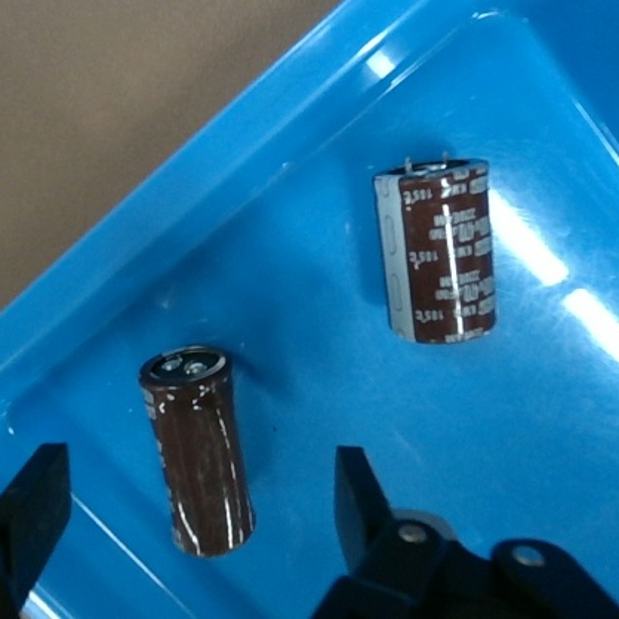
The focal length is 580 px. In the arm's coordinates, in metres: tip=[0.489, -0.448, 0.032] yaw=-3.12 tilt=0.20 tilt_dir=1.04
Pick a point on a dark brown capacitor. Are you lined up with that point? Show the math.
Dark brown capacitor: at (199, 452)
Where the gripper would land: (207, 465)
Gap right in the picture: about -0.003 m
Gap up in the picture: about 0.004 m
Picture right, in the arm's axes = (cos(yaw), sin(yaw)) = (cos(-3.12), sin(-3.12)) = (-1.000, -0.022)
Picture up, in the arm's axes = (-sin(yaw), cos(yaw)) = (0.022, -1.000)
Move = gap right * picture right + gap up * picture up = -0.003 * (-1.000, -0.022) + 0.004 * (0.022, -1.000) = (0.003, -0.004) m
Target = tip + move = (0.489, -0.448) + (0.003, -0.004) = (0.492, -0.452) m
Length of the move = sqrt(0.003^2 + (-0.004)^2) = 0.005 m
Lined up (within 0.02 m)? 0.005 < 0.02, so yes
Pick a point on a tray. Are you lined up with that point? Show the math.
Tray: at (205, 225)
Where the gripper would land: (207, 465)
Gap right in the picture: about 0.000 m
Gap up in the picture: about 0.070 m
Picture right, in the arm's axes = (cos(yaw), sin(yaw)) = (cos(-3.12), sin(-3.12)) = (-1.000, -0.022)
Picture up, in the arm's axes = (-sin(yaw), cos(yaw)) = (0.022, -1.000)
Move = gap right * picture right + gap up * picture up = 0.000 * (-1.000, -0.022) + 0.070 * (0.022, -1.000) = (0.002, -0.070) m
Target = tip + move = (0.489, -0.448) + (0.002, -0.070) = (0.491, -0.518) m
Length of the move = sqrt(0.002^2 + (-0.070)^2) = 0.070 m
Lined up (within 0.02 m)? 0.070 >= 0.02, so no
